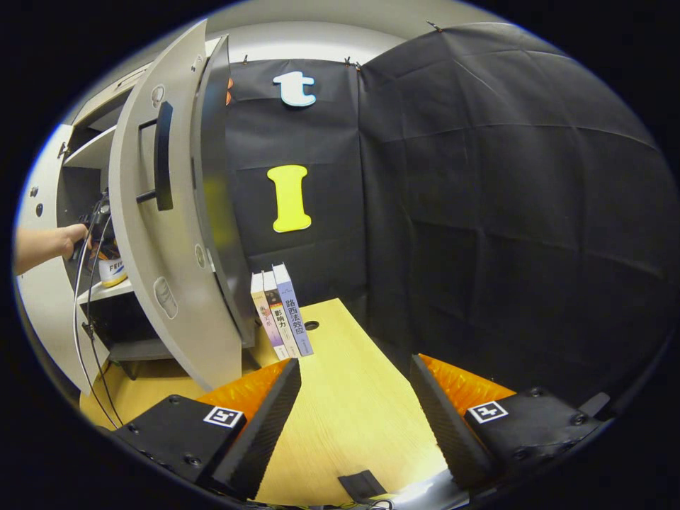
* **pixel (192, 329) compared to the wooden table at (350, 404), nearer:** pixel (192, 329)
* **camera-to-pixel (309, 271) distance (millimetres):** 903
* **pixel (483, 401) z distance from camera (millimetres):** 64
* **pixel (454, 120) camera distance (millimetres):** 503
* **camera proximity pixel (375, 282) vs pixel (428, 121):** pixel (428, 121)
